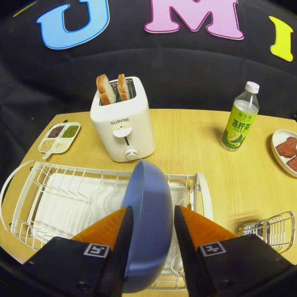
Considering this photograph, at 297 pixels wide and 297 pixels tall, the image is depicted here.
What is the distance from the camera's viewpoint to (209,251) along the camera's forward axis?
59 millimetres

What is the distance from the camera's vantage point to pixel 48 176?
35.1 centimetres

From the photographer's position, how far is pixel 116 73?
471mm

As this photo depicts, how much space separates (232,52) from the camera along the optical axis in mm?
351

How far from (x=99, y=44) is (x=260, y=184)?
683mm

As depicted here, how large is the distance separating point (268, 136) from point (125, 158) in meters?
0.453

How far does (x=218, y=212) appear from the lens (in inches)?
10.12

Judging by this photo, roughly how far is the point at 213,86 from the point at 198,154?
1.097 ft

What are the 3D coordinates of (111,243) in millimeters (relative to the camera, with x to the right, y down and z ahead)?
(-25, 72, 77)

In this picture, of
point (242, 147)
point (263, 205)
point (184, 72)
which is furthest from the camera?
point (184, 72)

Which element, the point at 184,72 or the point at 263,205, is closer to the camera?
the point at 263,205

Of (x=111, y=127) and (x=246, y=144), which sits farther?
(x=246, y=144)

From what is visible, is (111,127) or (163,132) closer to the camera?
(111,127)

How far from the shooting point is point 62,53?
14.69 inches

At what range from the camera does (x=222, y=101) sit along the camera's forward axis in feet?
1.751

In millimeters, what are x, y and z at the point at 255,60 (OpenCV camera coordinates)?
(399, -385, 350)

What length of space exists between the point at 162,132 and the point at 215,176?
21.1cm

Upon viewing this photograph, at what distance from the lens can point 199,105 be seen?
22.14 inches

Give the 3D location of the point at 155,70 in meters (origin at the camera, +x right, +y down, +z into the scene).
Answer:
(0.020, -0.312, 0.455)

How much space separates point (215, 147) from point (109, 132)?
0.271m

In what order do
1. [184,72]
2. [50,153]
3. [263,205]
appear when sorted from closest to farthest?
[263,205]
[50,153]
[184,72]

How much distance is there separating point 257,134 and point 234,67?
0.294m

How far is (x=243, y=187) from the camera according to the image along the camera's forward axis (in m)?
0.282
